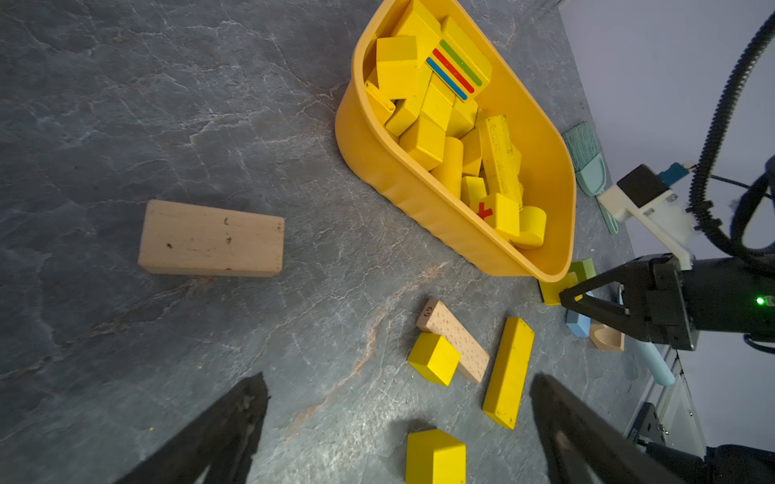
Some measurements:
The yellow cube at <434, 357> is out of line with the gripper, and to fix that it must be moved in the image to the left.
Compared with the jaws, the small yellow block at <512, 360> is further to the right in the image.
